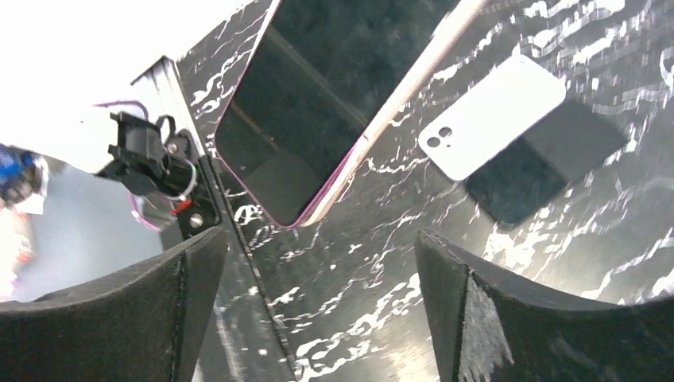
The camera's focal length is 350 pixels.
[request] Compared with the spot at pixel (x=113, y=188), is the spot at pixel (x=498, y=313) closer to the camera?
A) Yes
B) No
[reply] A
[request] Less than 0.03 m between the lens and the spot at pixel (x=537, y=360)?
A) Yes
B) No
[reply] B
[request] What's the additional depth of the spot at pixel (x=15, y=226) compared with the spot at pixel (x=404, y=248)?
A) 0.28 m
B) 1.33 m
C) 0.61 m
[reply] A
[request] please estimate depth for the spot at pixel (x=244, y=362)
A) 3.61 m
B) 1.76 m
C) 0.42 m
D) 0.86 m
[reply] C
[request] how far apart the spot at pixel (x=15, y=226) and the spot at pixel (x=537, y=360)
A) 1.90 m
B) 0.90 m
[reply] B
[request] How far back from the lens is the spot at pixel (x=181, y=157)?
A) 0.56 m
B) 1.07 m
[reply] A
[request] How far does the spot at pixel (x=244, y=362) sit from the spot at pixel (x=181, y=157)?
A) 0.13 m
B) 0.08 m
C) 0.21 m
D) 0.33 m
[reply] D
